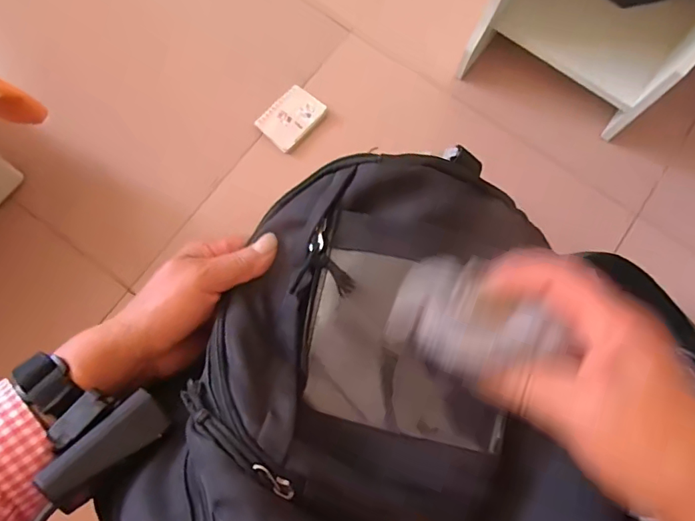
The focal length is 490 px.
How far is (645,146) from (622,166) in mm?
56

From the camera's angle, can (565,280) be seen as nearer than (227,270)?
Yes

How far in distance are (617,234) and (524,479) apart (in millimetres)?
669

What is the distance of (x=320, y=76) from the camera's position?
2.860ft

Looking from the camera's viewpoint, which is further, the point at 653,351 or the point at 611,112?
the point at 611,112

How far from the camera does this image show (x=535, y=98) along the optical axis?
879 millimetres

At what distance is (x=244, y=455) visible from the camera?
0.25m

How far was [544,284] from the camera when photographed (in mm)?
234

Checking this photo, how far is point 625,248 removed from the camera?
0.83m

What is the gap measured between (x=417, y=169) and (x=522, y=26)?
688mm

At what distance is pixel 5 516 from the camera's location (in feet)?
0.85

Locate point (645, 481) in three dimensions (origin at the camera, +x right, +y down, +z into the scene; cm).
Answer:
(11.8, 8.7, 19.5)

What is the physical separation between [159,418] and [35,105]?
1.984ft

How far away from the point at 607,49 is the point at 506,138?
0.21 metres

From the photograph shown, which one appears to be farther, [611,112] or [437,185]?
[611,112]

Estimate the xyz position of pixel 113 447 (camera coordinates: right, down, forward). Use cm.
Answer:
(-12.8, 10.2, 26.5)

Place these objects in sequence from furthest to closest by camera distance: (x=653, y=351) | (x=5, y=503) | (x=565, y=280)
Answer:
1. (x=5, y=503)
2. (x=565, y=280)
3. (x=653, y=351)

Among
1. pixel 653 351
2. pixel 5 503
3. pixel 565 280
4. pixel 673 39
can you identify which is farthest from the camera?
pixel 673 39

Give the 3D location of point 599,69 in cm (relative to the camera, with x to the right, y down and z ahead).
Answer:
(42.9, -32.7, 84.6)

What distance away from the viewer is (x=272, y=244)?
339 millimetres

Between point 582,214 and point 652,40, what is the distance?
30.0 centimetres

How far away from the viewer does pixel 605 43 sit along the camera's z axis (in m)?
0.84

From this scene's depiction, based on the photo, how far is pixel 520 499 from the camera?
295mm
